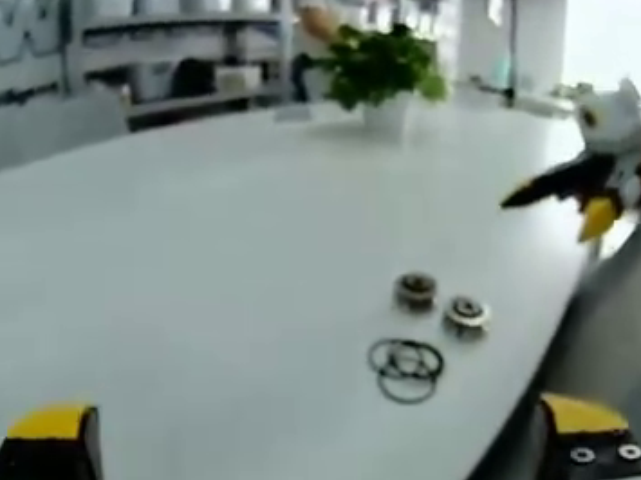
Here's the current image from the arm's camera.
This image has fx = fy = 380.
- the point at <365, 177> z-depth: 69.4 cm.
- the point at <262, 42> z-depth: 290.0 cm.
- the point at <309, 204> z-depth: 57.5 cm.
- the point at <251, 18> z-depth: 220.2 cm.
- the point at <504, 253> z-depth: 44.9 cm.
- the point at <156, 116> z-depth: 246.0 cm.
